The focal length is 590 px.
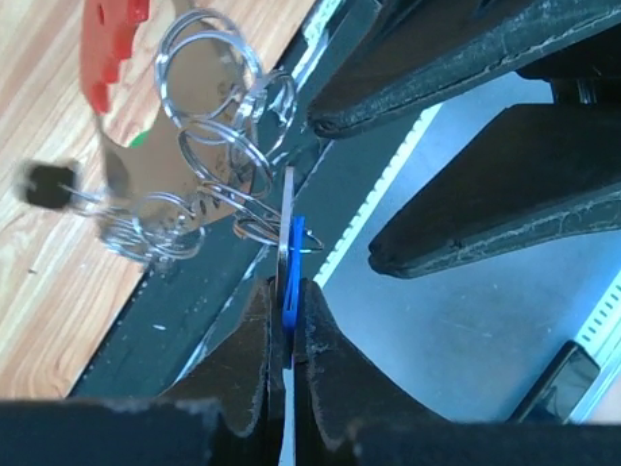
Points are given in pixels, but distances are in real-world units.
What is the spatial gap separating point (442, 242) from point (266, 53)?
0.28 meters

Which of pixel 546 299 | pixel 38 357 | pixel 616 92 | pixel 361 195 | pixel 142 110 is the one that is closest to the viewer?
pixel 616 92

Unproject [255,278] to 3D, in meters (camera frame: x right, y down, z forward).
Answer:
(-0.041, 0.034, 0.430)

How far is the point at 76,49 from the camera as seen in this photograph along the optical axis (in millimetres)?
326

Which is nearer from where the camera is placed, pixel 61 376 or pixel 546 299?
pixel 61 376

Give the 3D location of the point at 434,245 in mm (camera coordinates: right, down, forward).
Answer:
(28, 3, 133)

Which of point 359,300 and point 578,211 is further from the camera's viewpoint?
point 359,300

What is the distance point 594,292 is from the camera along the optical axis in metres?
0.64

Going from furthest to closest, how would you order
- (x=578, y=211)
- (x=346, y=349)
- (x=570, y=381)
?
(x=570, y=381)
(x=578, y=211)
(x=346, y=349)

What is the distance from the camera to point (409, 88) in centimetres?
11.1

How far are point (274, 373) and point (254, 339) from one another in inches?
0.53

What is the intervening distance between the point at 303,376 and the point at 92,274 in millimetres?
325

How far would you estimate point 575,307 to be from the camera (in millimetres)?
632

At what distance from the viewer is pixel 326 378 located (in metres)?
0.09

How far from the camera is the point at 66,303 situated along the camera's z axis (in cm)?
37.8

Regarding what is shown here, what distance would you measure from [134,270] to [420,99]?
316 mm

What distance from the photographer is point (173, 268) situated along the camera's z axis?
0.40m

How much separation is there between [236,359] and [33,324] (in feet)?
1.08

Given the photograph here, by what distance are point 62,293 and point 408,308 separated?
0.942 feet

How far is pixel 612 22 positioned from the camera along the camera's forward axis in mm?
107

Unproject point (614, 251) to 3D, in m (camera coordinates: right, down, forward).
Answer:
(0.325, 0.020, 0.631)

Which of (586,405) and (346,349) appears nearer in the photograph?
(346,349)

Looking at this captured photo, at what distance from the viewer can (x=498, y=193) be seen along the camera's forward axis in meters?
0.14
